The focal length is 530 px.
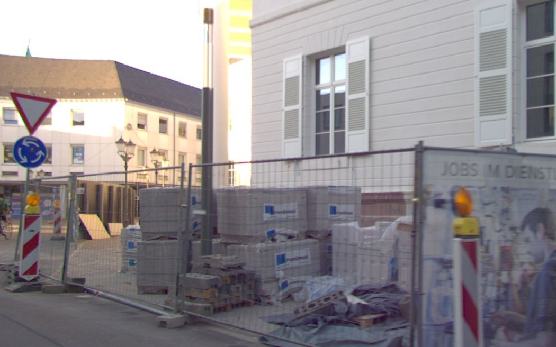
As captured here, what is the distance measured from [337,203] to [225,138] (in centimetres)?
1556

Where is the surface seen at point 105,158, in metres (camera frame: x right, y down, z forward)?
(-17.09, -1.42, 54.43)

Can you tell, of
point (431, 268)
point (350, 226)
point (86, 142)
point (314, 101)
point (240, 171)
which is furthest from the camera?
point (86, 142)

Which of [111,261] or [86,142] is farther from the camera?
[86,142]

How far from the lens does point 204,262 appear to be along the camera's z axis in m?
7.46

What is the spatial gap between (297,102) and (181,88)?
5913 centimetres

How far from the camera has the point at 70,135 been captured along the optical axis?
5501 centimetres

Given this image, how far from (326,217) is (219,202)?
182 cm

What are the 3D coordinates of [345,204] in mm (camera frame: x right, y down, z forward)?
(1193, 539, 9180)

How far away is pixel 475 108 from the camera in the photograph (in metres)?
10.3

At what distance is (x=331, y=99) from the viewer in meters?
13.5

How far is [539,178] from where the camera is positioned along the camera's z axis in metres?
4.39

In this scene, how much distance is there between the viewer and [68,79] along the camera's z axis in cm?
5927

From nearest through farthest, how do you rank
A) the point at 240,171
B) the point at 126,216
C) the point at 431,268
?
the point at 431,268, the point at 126,216, the point at 240,171

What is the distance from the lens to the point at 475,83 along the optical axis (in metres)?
10.3

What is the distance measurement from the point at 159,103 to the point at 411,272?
56315mm

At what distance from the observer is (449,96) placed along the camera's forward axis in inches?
424

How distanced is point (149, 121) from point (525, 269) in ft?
182

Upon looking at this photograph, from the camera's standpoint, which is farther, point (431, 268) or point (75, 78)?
point (75, 78)

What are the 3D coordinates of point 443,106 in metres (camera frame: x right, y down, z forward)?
(3.47, -1.37, 10.88)

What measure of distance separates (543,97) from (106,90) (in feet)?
174

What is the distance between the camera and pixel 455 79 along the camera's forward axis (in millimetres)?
10652

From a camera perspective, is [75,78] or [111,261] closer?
[111,261]
